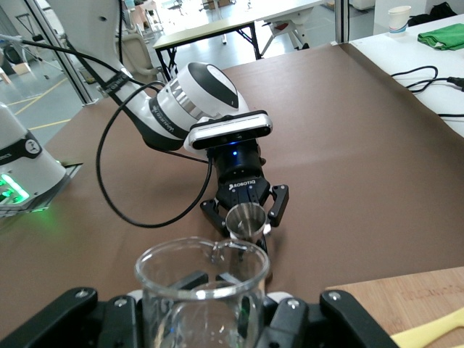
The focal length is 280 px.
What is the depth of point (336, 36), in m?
1.124
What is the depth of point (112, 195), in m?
0.665
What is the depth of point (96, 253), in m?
0.526
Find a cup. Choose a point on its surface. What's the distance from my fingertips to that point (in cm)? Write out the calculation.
Where the fingertips would meet: pixel (215, 277), depth ≈ 16.4 cm
Cup: pixel (210, 317), depth ≈ 10.3 cm
Ahead = object depth − fingertip depth = 10.3 − 16.4 = -6.1 cm
Right of the fingertips ≈ 0.2 cm
Down from the fingertips ≈ -0.7 cm
Straight-line distance = √(ahead² + right² + down²) = √((-6.1)² + 0.2² + (-0.7)²) = 6.1 cm
